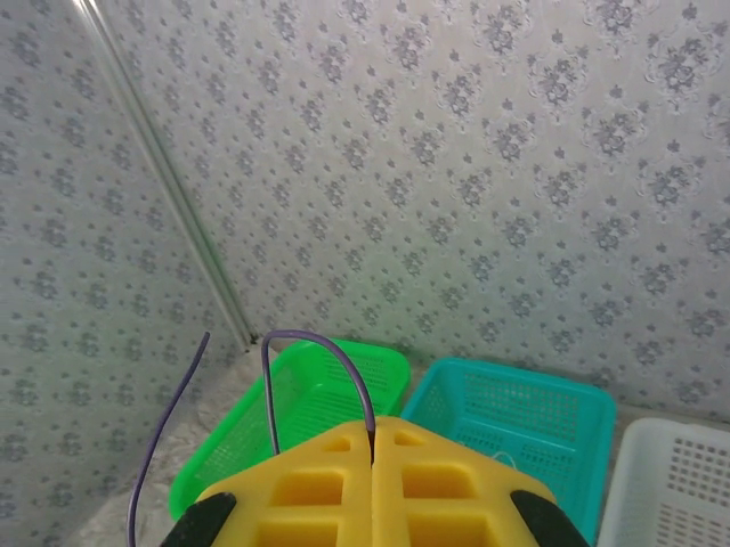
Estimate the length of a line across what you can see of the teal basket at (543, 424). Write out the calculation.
Physical size ≈ 27.1 cm
Opposite edges: (439, 361), (606, 473)
Size in the image = sqrt((606 - 439)^2 + (473 - 361)^2) = 201 px
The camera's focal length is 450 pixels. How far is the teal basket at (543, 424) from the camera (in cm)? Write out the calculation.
Depth = focal length * physical size / size in the image = 450 * 27.1 / 201 = 60.7 cm
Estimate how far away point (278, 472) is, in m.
0.070
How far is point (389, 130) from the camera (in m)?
0.630
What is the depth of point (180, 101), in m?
0.782
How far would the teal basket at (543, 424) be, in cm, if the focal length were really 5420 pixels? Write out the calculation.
Depth = focal length * physical size / size in the image = 5420 * 27.1 / 201 = 730.8 cm
